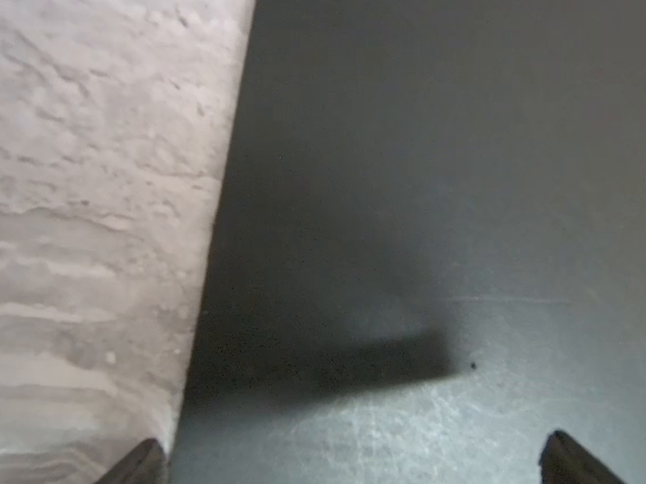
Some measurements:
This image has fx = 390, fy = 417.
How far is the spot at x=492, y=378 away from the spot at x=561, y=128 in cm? 7.2cm
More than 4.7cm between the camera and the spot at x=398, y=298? yes
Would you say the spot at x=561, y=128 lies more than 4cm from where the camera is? yes
